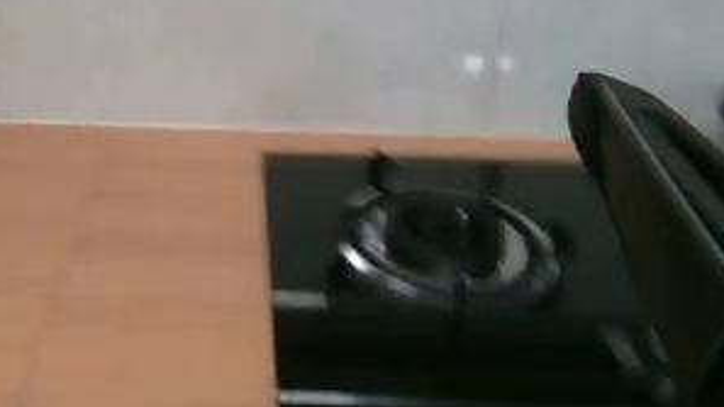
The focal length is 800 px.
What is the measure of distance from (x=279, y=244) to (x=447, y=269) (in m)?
0.155

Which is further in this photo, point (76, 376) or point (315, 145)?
point (315, 145)

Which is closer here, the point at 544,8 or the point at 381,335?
the point at 381,335

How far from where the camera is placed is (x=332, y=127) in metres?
1.024

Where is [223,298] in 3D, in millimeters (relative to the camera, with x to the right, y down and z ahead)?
(-122, 82, 695)

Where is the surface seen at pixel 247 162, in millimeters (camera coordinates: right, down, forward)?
(-132, -47, 902)

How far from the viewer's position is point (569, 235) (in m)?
0.842

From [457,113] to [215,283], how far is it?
451 mm

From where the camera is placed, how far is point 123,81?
94.6 cm

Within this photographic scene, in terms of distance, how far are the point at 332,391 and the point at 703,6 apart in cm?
68.7

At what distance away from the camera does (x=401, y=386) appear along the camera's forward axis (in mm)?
640

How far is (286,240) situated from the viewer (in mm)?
775

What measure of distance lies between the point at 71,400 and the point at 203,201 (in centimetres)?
28.6

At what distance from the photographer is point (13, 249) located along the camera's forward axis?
715 mm

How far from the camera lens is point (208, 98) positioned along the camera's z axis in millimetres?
976

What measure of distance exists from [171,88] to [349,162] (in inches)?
9.52

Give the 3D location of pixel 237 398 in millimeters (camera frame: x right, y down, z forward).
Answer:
(-95, 145, 607)

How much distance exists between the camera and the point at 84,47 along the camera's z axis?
91.3 cm

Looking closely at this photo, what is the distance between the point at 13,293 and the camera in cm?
66.5

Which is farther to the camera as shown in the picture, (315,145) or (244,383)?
(315,145)

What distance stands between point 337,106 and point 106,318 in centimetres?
45.4
